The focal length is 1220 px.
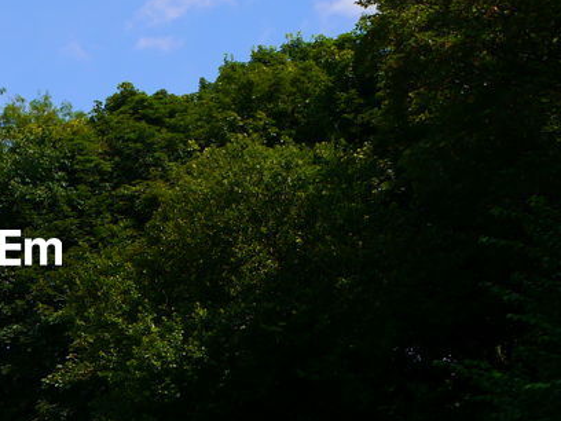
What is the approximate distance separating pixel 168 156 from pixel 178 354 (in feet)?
71.2

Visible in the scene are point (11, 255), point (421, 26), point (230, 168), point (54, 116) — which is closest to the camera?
point (421, 26)

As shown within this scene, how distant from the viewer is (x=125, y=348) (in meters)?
28.8

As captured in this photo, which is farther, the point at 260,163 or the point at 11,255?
the point at 11,255

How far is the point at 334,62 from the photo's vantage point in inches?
1823

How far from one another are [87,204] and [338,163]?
16157 mm

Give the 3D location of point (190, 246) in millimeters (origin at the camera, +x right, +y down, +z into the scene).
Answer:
(-2151, 866, 28898)

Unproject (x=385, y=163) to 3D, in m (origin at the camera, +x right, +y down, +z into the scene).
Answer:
(2.22, -1.01, 26.78)

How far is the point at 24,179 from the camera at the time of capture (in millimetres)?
41138

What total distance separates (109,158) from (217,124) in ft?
13.9

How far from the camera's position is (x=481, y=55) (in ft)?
75.4

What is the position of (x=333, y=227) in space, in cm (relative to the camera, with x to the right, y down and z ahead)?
(104, 36, 2511)

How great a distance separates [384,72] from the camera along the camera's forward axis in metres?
24.6

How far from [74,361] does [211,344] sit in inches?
437

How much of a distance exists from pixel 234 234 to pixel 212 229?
0.65m

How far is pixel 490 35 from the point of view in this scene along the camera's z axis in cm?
2272

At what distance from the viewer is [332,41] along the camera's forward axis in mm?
51770

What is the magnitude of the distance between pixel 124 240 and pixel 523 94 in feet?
62.2

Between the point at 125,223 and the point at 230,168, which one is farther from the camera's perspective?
the point at 125,223

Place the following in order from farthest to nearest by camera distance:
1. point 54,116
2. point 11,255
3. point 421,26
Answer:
point 54,116 → point 11,255 → point 421,26

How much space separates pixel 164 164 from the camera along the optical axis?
4466 cm

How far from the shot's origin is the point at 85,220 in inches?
1629
